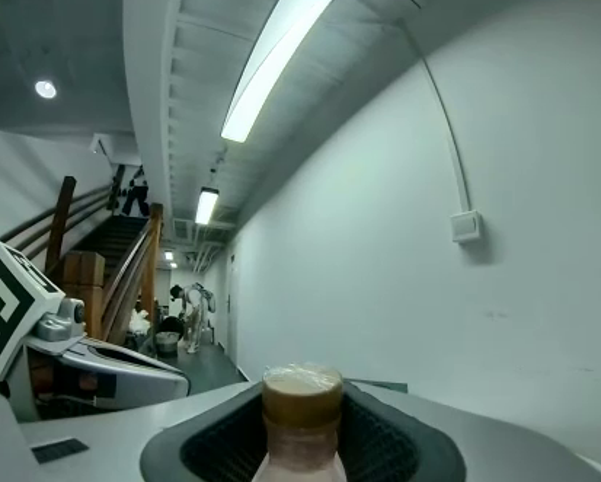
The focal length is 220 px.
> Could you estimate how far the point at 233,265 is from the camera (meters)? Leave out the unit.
3.969
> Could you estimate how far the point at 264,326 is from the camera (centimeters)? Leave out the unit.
216.9
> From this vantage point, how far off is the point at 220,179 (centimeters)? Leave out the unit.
299.3
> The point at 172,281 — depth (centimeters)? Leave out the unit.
474.9
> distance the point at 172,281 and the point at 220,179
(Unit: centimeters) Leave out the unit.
315.4
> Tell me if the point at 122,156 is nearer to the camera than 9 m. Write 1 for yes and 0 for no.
1
